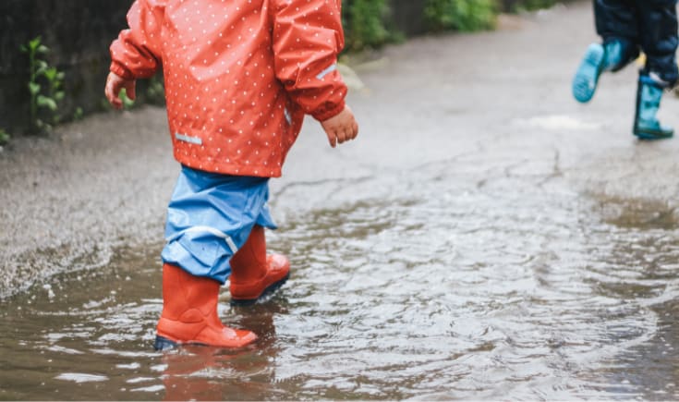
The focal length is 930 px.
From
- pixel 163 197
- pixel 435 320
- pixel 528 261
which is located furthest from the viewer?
pixel 163 197

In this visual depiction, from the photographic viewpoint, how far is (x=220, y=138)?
7.88ft

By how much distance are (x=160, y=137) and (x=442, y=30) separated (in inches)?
200

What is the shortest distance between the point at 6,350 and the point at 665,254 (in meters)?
2.12

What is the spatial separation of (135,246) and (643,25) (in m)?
2.71

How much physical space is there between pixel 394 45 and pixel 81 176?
4.86m

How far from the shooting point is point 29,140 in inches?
181

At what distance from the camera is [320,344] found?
8.13 ft

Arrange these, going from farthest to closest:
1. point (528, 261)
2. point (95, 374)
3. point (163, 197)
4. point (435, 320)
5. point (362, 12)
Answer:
point (362, 12), point (163, 197), point (528, 261), point (435, 320), point (95, 374)

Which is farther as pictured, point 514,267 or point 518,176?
point 518,176

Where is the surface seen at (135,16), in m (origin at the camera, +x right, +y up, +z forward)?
(-0.57, 0.52, 2.59)

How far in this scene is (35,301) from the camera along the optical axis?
2777mm

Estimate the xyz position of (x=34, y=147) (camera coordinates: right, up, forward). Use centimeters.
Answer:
(-148, 26, 452)

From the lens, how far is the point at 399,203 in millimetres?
3922

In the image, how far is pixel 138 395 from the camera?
6.91 feet

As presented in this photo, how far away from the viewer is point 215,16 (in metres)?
2.41

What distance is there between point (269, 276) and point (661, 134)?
8.62 ft

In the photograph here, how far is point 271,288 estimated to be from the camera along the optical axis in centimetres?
287

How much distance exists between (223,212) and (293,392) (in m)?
0.55

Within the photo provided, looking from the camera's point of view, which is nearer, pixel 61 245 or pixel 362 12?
pixel 61 245

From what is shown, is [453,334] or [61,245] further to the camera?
[61,245]

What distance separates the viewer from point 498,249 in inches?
129

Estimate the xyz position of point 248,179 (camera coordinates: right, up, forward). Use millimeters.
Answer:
(-243, 57, 2494)
